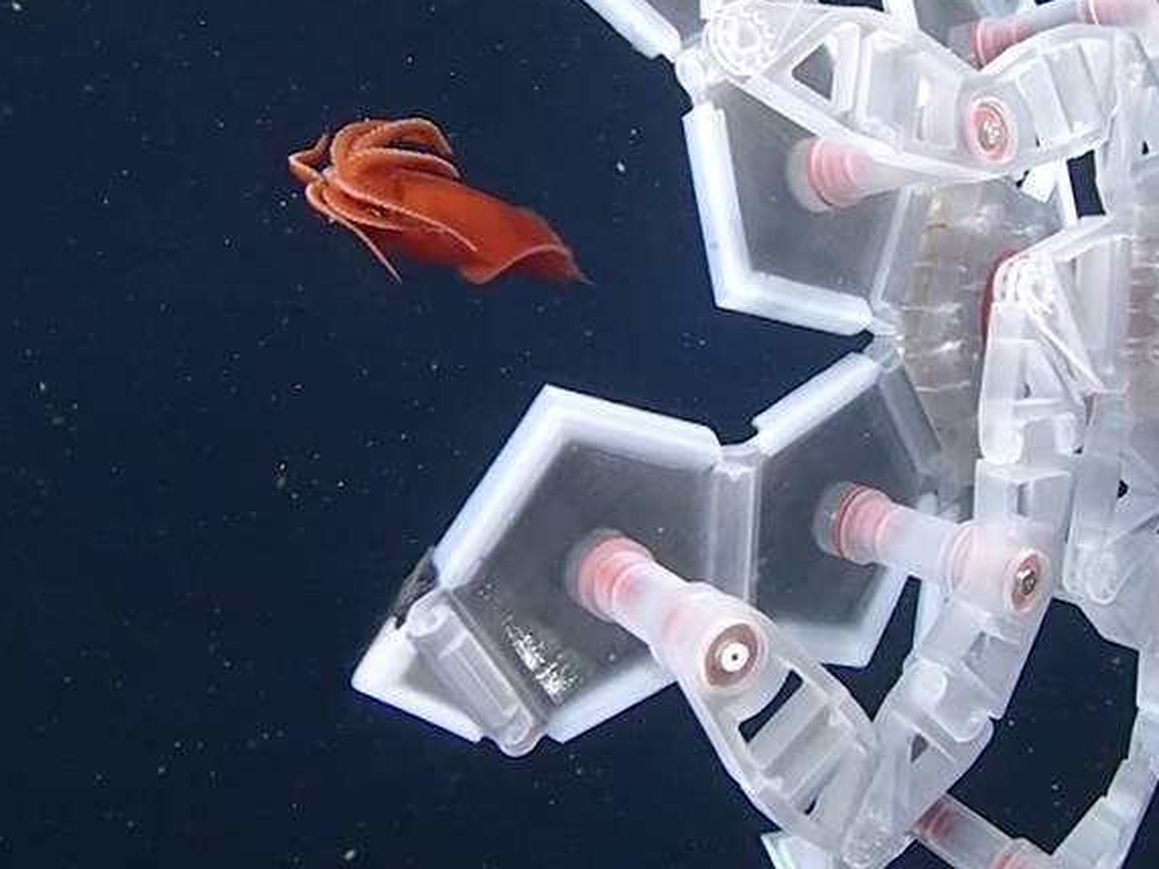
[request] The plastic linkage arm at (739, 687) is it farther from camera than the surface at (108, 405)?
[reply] no
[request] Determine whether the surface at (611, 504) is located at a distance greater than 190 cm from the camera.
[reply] no
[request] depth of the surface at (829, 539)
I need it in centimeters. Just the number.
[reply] 99.6
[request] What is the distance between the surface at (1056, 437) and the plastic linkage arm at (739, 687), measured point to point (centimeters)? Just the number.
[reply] 13.8
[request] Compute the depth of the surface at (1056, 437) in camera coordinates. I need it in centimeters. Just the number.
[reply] 95.0
